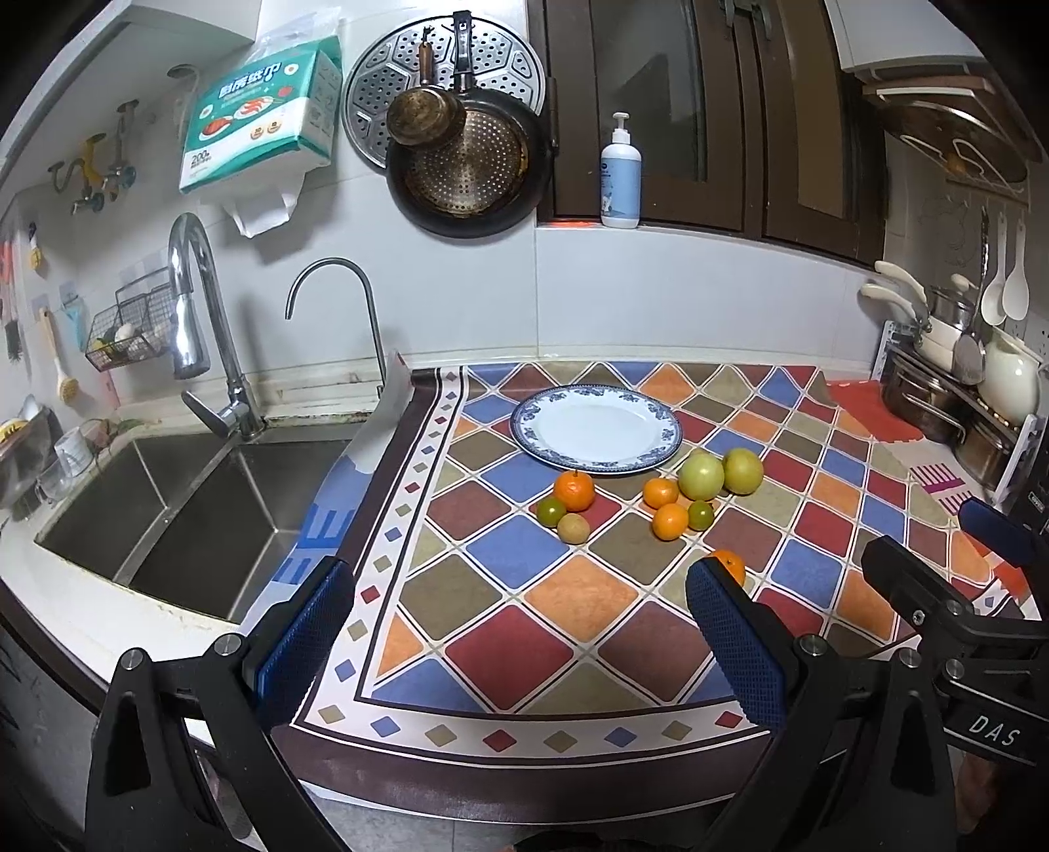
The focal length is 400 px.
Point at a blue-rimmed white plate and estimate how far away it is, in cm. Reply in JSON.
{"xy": [573, 427], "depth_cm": 51.9}
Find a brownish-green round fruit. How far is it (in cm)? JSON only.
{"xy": [551, 510], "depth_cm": 36.1}
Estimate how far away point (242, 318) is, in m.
0.572
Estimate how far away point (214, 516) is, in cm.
46.5
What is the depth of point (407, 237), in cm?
52.1
